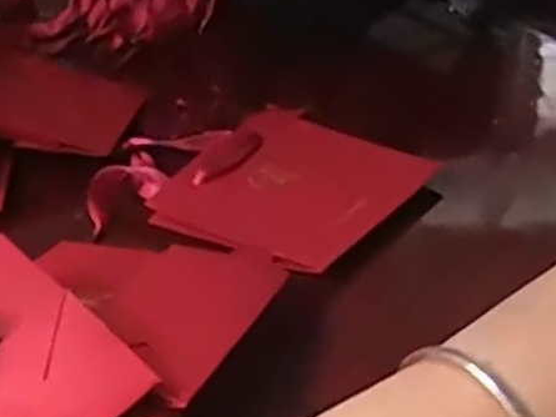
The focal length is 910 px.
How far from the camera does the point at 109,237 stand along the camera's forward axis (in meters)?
0.587

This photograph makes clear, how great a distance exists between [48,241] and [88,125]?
12.3 cm

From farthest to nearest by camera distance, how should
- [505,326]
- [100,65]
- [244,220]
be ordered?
[100,65] → [244,220] → [505,326]

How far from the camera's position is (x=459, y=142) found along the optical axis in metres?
1.027

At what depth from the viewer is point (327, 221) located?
0.559 metres

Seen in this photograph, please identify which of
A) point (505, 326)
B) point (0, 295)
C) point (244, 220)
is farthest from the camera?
point (244, 220)

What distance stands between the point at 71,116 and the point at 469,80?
42.2 cm

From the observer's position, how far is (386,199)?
0.574 meters

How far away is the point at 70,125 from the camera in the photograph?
698 mm

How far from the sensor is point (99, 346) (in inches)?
14.92

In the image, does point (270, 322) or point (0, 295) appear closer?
point (0, 295)

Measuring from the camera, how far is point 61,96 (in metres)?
0.709

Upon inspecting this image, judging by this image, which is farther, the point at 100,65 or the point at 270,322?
the point at 100,65

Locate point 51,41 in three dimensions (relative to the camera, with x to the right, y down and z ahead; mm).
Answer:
(-236, -174, 947)

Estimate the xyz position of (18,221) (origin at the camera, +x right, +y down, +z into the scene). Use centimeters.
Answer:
(-18.3, 0.9, 63.2)

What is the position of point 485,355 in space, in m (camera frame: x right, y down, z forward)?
(0.058, 0.041, 0.259)

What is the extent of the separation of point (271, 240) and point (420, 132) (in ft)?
1.773

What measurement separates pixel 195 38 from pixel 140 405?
1.965 ft

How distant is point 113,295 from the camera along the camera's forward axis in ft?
1.528

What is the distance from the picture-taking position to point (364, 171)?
0.596 meters

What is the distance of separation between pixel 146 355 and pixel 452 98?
0.646 meters

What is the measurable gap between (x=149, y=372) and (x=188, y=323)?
0.173ft

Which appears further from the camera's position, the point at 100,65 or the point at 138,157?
the point at 100,65
